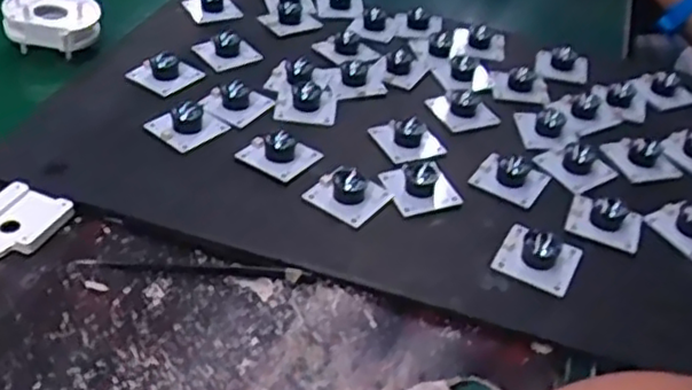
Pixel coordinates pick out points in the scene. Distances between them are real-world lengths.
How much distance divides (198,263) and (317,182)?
0.097 metres

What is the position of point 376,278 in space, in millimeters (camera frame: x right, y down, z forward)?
(17, 48, 425)

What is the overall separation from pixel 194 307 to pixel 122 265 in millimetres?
53

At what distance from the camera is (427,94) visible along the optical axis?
597 mm

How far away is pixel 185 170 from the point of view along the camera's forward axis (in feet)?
1.605

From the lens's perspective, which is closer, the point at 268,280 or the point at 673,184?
the point at 268,280

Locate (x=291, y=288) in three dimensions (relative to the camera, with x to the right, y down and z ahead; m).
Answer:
(-0.031, 0.053, 0.419)

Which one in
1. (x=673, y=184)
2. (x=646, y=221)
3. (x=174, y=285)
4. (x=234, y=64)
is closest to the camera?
(x=174, y=285)

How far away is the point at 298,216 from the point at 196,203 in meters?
0.065

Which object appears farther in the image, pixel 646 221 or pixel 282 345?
pixel 646 221

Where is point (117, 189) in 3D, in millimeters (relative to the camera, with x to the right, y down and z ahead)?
(-145, -3, 469)

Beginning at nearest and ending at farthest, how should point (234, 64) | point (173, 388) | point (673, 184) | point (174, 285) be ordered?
point (173, 388), point (174, 285), point (673, 184), point (234, 64)

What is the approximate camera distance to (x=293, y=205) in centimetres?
46.7

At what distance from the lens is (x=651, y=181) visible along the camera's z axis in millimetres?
534

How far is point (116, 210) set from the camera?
0.455 meters

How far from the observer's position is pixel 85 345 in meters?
0.379

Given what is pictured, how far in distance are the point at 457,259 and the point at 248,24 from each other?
0.332 metres

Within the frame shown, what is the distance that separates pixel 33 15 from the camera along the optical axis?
0.580 meters

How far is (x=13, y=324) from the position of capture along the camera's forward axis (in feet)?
1.264

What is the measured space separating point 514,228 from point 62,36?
1.211 ft

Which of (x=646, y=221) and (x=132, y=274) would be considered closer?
(x=132, y=274)

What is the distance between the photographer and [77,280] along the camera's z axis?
412 mm

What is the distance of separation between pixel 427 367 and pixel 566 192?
0.608 ft
